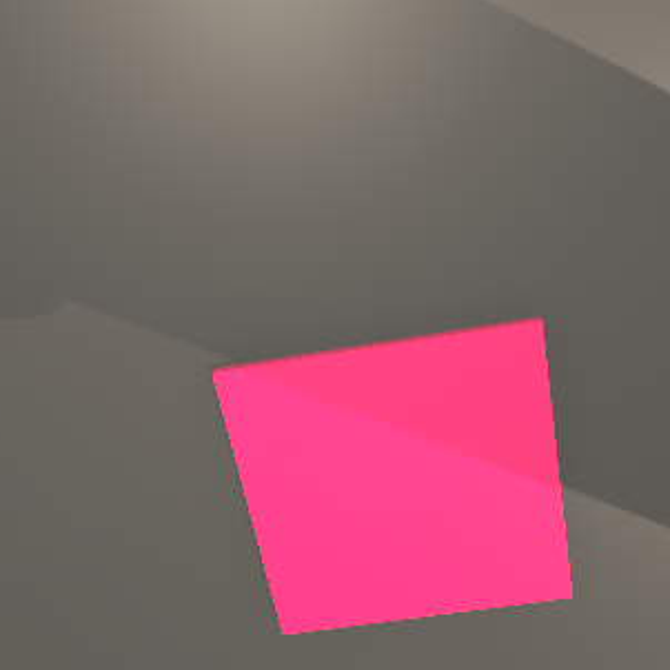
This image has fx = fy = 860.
the spot at (x=52, y=280) z-depth (cm) ... 20.3
the tile near (x=402, y=475) z distance from camera (cm) ... 21.1
3D dist the spot at (x=338, y=431) to the tile near (x=402, y=475) (cm) ... 2.0
greater camera distance (the spot at (x=207, y=537), the spot at (x=471, y=100)) ... spot at (x=207, y=537)
distance camera to the spot at (x=506, y=484) (cm) ... 21.0
